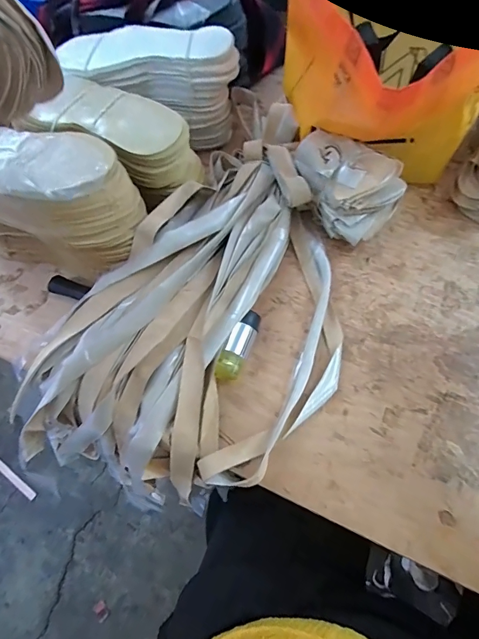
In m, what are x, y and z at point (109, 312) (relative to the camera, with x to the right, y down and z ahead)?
(-0.142, -0.007, 0.409)

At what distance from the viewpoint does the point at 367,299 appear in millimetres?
456

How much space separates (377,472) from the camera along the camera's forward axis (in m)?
0.360

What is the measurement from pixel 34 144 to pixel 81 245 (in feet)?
0.373

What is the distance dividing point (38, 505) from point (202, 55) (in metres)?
1.122

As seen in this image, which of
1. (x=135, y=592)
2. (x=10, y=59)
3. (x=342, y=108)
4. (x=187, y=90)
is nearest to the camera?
(x=10, y=59)

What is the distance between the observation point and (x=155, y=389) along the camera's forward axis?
38.0 centimetres

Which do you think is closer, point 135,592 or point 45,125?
point 45,125

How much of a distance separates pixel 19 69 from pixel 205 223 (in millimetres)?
217

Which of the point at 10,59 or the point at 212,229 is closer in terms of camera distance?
the point at 10,59

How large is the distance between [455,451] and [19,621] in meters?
1.094

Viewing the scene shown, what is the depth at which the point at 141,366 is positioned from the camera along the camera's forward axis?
38.4 cm

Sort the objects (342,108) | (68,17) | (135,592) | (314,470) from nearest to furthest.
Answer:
(314,470)
(342,108)
(68,17)
(135,592)

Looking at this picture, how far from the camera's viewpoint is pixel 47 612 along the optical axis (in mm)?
910

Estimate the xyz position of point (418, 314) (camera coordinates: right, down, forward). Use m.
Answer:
(0.212, -0.006, 0.443)

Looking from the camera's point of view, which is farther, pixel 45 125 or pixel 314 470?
pixel 45 125

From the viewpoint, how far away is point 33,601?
923mm

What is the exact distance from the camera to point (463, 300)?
446mm

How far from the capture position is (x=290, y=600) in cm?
40.7

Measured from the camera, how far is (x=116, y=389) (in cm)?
38.1

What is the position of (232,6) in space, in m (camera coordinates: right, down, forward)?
(-0.011, -0.472, 0.565)

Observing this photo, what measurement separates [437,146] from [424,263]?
0.501 ft

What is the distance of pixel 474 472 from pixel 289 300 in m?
0.256
